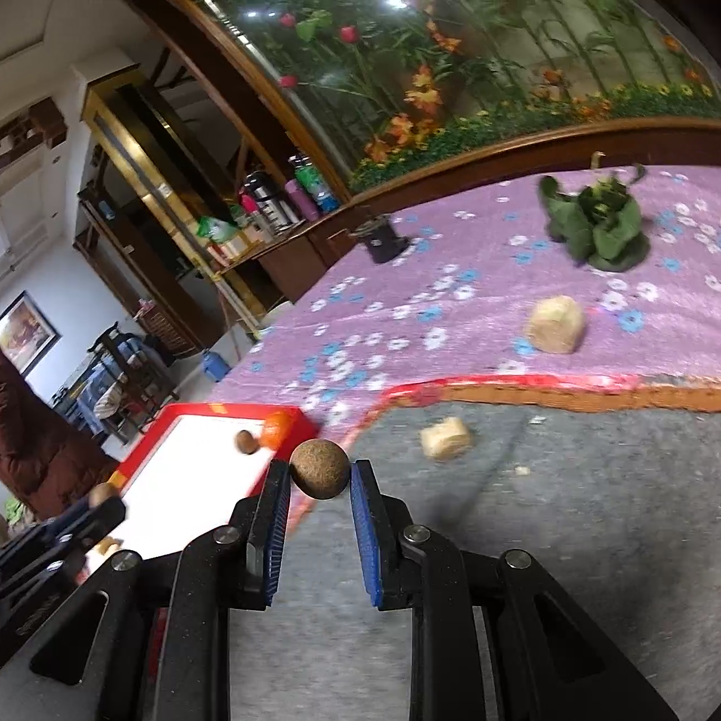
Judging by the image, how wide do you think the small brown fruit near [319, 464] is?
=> 0.023 m.
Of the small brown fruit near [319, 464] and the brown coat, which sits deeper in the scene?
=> The brown coat.
